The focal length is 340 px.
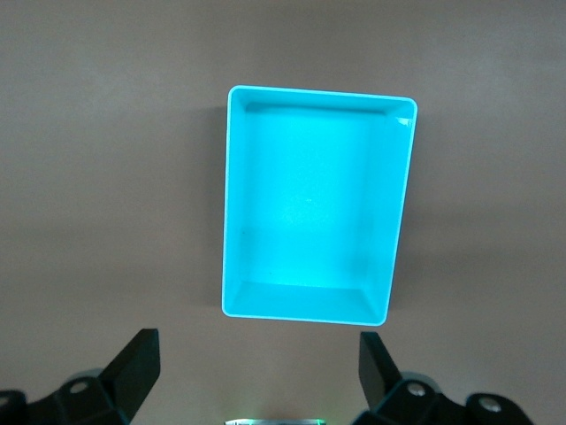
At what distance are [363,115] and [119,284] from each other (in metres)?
0.490

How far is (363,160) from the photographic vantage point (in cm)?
53.3

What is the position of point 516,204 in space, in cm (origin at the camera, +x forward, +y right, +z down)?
(54.6, 37.3, -1.6)

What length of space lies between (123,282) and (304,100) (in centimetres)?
42.5

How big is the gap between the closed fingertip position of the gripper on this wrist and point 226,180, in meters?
0.301

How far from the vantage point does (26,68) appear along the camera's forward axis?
0.511 metres

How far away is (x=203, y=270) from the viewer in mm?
577

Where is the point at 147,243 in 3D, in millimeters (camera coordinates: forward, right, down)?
(568, -230, 48)

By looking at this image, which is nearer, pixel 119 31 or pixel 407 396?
pixel 407 396

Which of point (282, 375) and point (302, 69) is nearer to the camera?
point (302, 69)

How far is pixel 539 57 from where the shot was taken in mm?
500

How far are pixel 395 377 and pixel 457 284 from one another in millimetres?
532

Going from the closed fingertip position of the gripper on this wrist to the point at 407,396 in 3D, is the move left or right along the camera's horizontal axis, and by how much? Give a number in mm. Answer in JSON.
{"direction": "right", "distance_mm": 47}

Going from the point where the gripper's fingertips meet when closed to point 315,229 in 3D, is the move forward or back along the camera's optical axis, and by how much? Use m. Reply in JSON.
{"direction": "forward", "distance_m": 0.394}

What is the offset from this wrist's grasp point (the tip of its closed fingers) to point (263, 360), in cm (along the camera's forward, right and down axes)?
(45.0, -2.7, 20.4)

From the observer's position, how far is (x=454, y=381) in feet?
2.020

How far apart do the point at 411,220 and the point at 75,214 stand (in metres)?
0.550

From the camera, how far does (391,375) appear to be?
0.374 ft

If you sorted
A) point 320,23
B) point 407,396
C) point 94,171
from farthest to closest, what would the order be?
1. point 94,171
2. point 320,23
3. point 407,396

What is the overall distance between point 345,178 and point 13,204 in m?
0.541

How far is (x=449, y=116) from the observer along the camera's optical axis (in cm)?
51.9

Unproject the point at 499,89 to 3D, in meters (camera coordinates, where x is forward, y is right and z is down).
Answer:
(0.510, 0.322, -0.186)

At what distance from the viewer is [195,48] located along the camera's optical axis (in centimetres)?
50.3

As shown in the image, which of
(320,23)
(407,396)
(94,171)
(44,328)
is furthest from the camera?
(44,328)

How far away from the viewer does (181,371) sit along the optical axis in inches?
24.46

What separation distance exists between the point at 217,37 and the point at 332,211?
0.312 meters

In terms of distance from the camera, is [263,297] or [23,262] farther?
[23,262]
